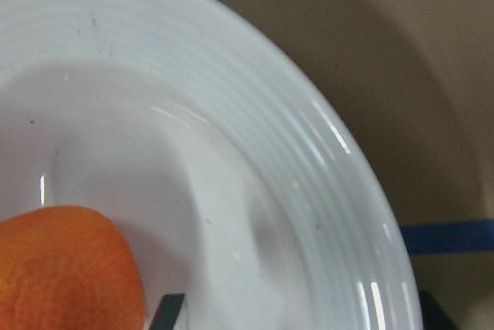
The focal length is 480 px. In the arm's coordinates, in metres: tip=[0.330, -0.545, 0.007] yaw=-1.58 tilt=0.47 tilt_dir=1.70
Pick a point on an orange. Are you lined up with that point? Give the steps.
Orange: pixel (36, 294)
Where the gripper would land: (294, 313)
Error right in the image ≈ -0.062 m
Error up in the image ≈ 0.016 m
Image right, in the arm's axes = (cos(yaw), sin(yaw)) = (cos(-1.58), sin(-1.58)) = (-0.009, -1.000)
Image up, in the arm's axes = (-sin(yaw), cos(yaw)) = (1.000, -0.009)
Move = error right · image right + error up · image up = -0.062 · (-0.009, -1.000) + 0.016 · (1.000, -0.009) = (0.017, 0.062) m
Goal = tip + move = (0.330, -0.545) + (0.017, 0.062) = (0.347, -0.483) m
Length of the move = √(0.017² + 0.062²) = 0.064 m
Lined up (within 0.02 m)? 0.064 ≥ 0.02, so no
